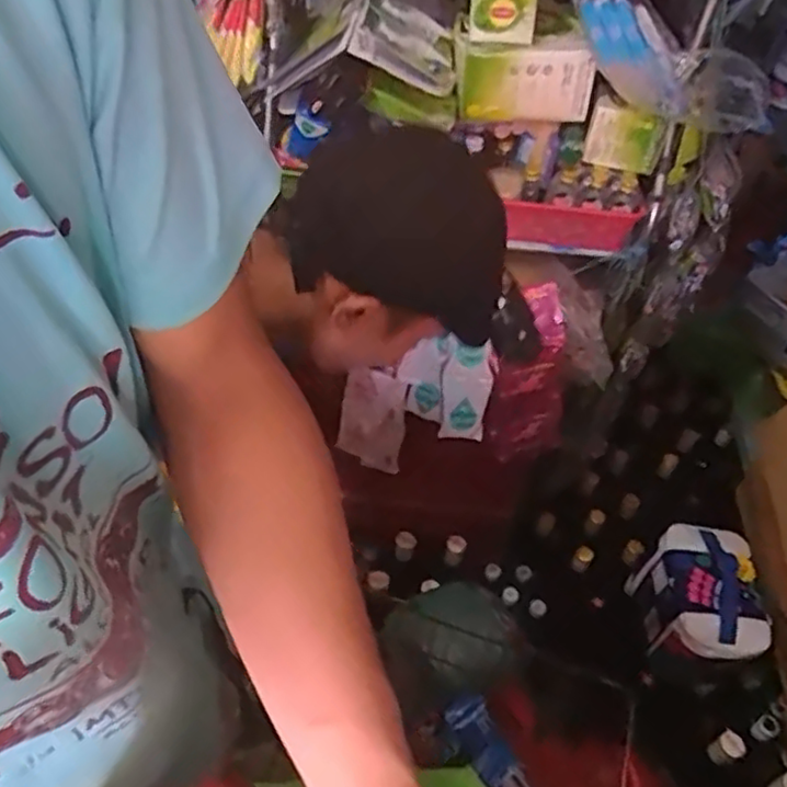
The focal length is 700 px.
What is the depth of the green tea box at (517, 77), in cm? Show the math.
Opposite edges: (456, 76), (595, 76)
True size ≈ 15.5 cm
Size in pixels = 595 - 456 = 139 px
Depth = focal length * true size / size in pixels = 700 * 15.5 / 139 = 78.1 cm
